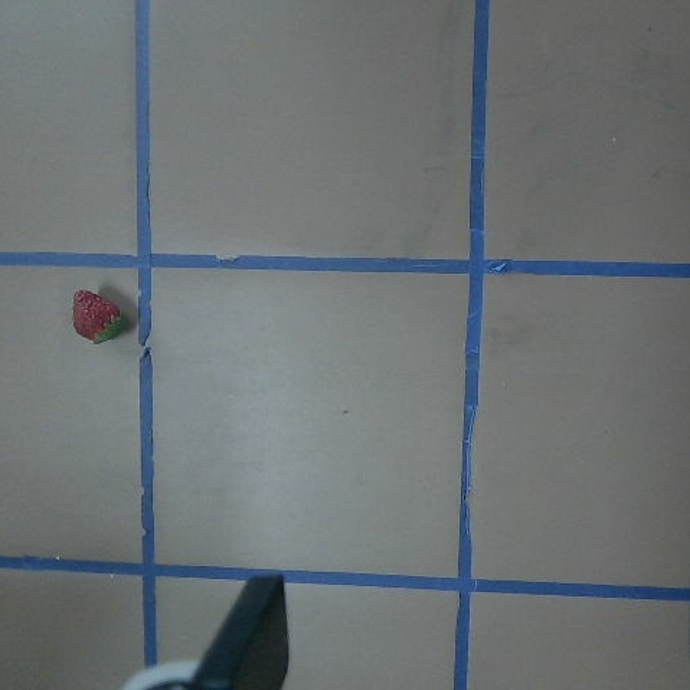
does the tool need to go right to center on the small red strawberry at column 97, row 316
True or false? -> false
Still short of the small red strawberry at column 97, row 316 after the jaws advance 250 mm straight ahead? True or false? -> true
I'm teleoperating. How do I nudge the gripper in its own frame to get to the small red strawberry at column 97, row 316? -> 253 mm left / 47 mm up / 314 mm forward
